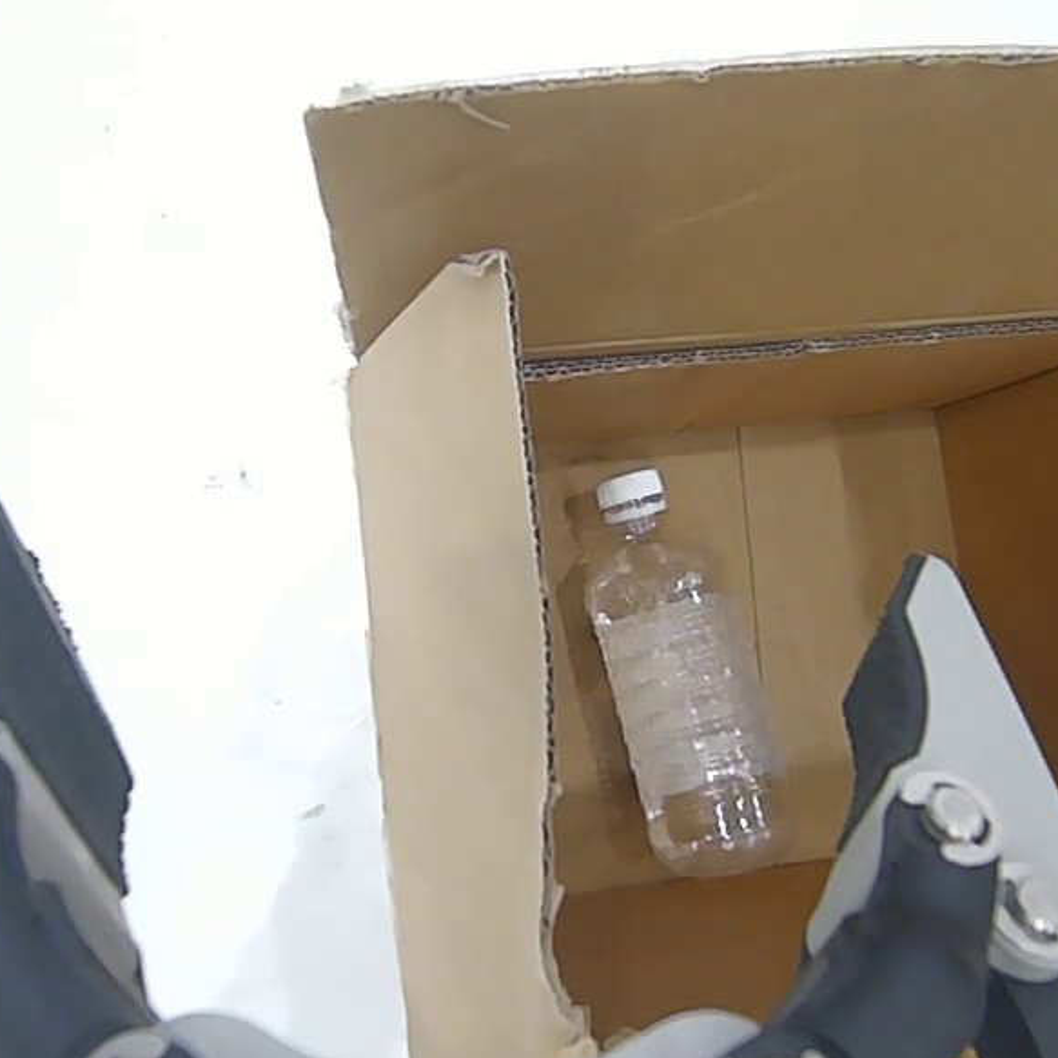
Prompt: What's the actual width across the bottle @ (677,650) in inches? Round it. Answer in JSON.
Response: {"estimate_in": 3}

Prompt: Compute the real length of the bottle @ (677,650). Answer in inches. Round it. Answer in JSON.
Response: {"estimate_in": 8}

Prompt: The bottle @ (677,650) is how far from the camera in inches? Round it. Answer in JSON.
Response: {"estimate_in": 16}

